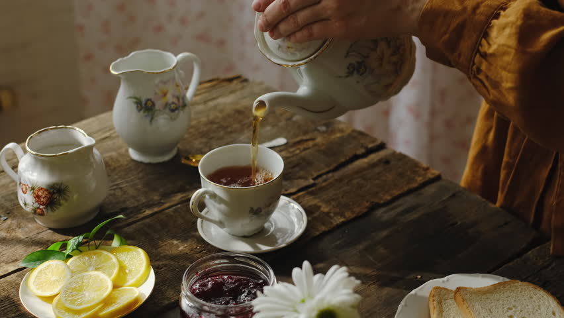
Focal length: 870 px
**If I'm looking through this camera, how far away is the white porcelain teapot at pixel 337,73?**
107.0 cm

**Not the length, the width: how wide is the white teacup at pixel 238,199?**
10.9 cm

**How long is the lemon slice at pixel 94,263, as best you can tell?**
6.0 cm

